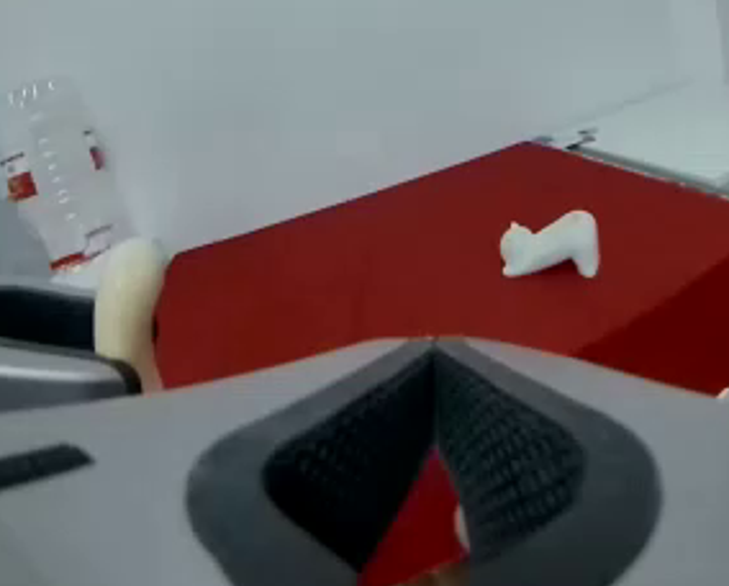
The surface at (483, 178) — depth?
Approximately 97.8 cm

What distance is the surface at (648, 304) from the camera at?
Approximately 45.5 cm

distance from camera to the surface at (589, 26)?
Approximately 94.8 cm

Kindly provide the distance between the surface at (548, 330) and the surface at (704, 129).
Approximately 84.0 cm

Going by depth from the camera, is the surface at (327, 168) the nearer one relative to the surface at (548, 330)?
No

Where along the depth axis is the surface at (630, 160), counting from the camera?
Approximately 78.1 cm

what's the real distance the surface at (483, 178) to the surface at (589, 26)
Approximately 70.8 cm

Has the surface at (704, 129) got more than 160 cm of space between it and the camera?
No

